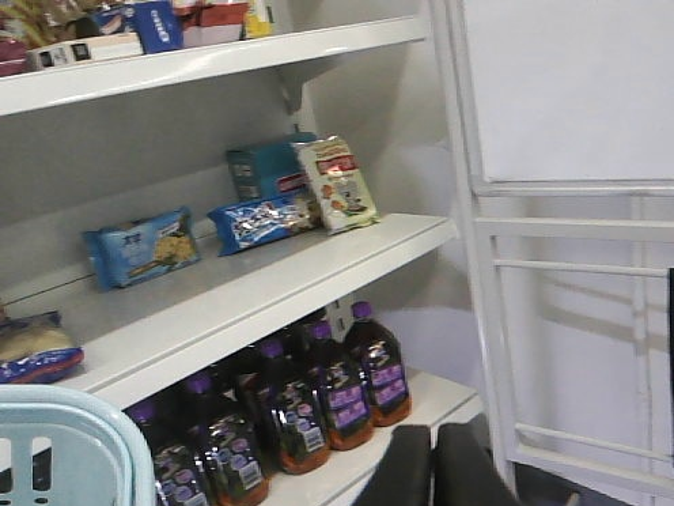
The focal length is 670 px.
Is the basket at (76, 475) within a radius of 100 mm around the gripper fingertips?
No
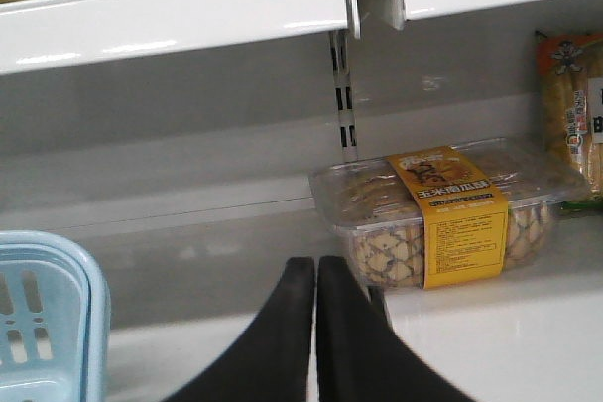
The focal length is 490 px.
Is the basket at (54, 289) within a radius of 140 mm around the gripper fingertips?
No
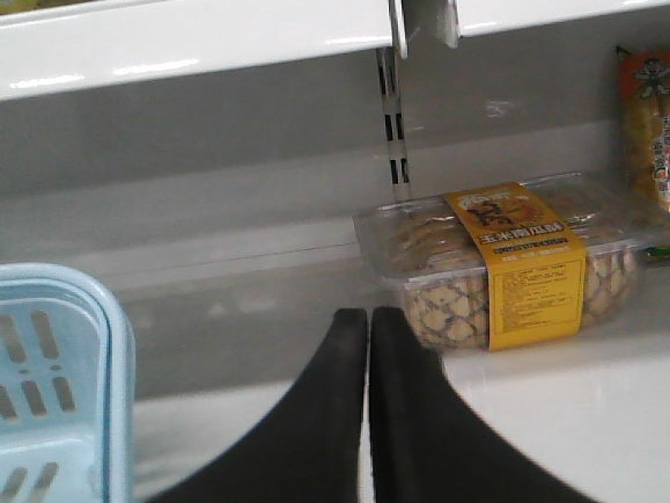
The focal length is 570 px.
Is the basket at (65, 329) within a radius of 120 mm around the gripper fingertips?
No
